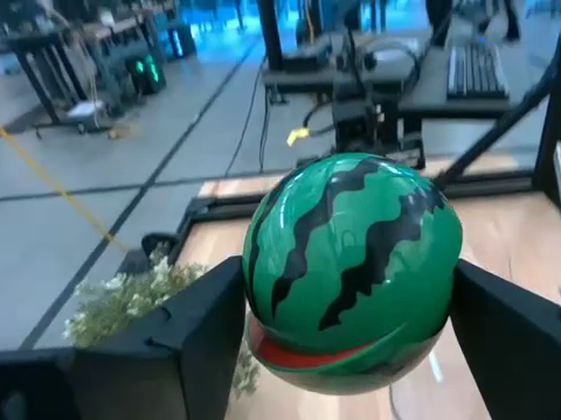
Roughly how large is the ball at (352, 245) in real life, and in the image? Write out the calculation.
Physical size ≈ 6.4 cm
Edges: (326, 394), (368, 154)
Size in the image = √((368 − 326)² + (394 − 154)²) = 244 px
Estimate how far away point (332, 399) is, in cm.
46.0
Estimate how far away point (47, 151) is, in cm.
350.4
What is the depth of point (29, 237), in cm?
235.1
